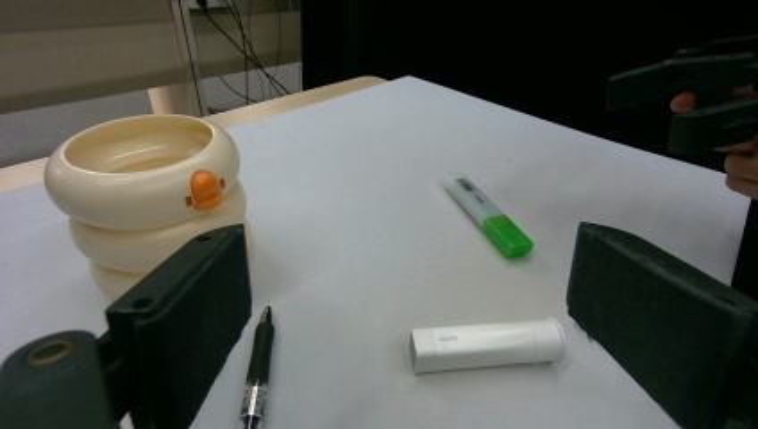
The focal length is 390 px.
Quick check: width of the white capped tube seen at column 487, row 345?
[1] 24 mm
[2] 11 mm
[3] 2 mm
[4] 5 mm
1
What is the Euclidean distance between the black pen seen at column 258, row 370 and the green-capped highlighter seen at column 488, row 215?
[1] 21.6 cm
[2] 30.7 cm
1
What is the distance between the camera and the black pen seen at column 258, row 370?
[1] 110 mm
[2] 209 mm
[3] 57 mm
2
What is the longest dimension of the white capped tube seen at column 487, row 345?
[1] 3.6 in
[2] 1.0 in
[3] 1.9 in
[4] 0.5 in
1
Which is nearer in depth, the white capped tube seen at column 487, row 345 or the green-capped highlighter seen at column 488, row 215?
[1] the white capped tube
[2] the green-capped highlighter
1
